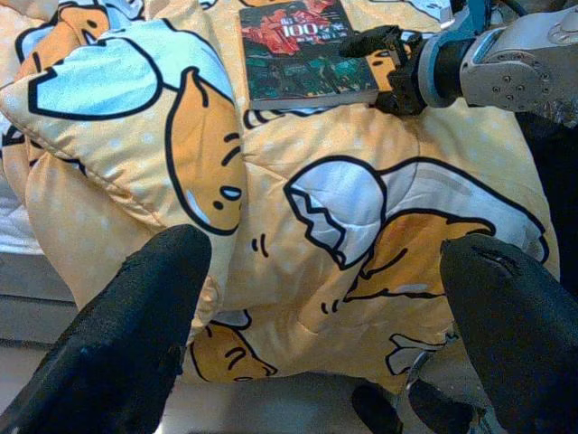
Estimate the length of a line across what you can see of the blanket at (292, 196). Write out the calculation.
Physical size ≈ 56.1 cm
Edge pixels: (18, 196), (544, 196)
Size in pixels = 544 - 18 = 526 px
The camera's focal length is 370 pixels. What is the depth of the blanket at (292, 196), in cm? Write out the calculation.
Depth = focal length * physical size / size in pixels = 370 * 56.1 / 526 = 39.5 cm
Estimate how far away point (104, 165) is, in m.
0.320
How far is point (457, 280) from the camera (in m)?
0.094
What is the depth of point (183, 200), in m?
0.335
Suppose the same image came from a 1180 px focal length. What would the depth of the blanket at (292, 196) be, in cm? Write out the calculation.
Depth = focal length * physical size / size in pixels = 1180 * 56.1 / 526 = 125.9 cm
